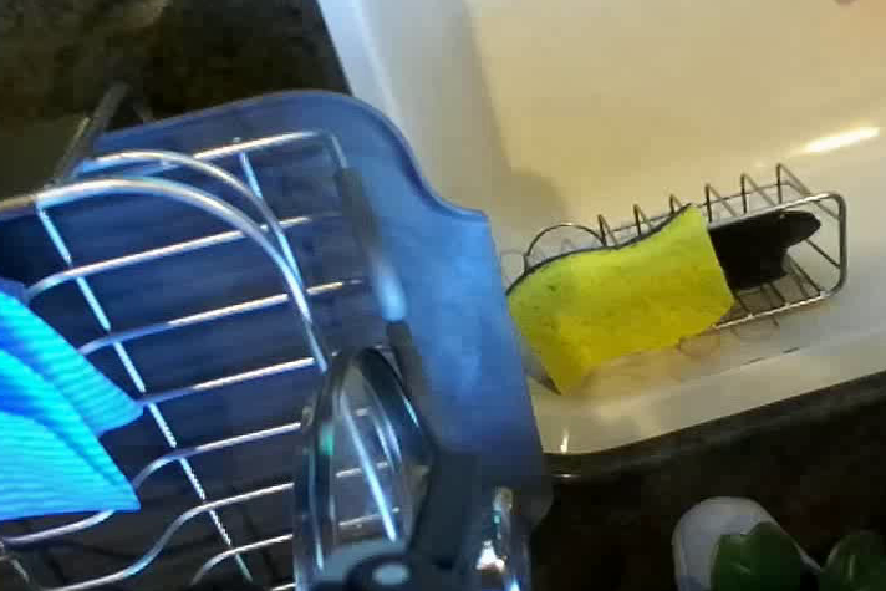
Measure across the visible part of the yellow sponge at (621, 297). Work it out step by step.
Actual size ≈ 6.6 cm
Opposite edges: (599, 249), (645, 349)
Size in the image = sqrt((645 - 599)^2 + (349 - 249)^2) = 110 px
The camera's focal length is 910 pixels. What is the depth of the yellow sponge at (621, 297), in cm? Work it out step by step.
Distance from the camera = focal length * actual size / size in the image = 910 * 6.6 / 110 = 54.6 cm
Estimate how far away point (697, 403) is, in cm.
51.2
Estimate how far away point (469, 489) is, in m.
0.141
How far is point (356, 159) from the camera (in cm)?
33.8
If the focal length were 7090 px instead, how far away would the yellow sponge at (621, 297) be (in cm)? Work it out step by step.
Distance from the camera = focal length * actual size / size in the image = 7090 * 6.6 / 110 = 425.4 cm
